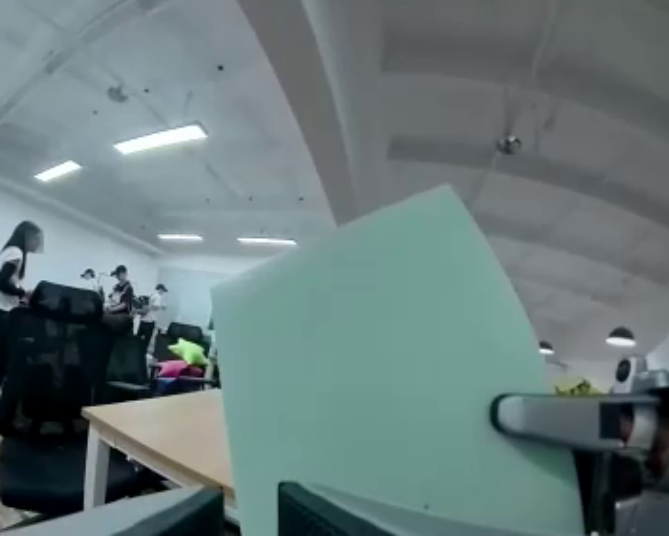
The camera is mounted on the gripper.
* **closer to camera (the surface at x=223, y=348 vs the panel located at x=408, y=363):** panel located at x=408, y=363
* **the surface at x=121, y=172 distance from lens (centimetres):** 422.4
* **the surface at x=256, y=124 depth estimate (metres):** 3.526
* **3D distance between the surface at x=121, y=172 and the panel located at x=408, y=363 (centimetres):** 576.6
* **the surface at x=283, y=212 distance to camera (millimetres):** 5794
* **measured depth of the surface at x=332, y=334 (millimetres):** 201
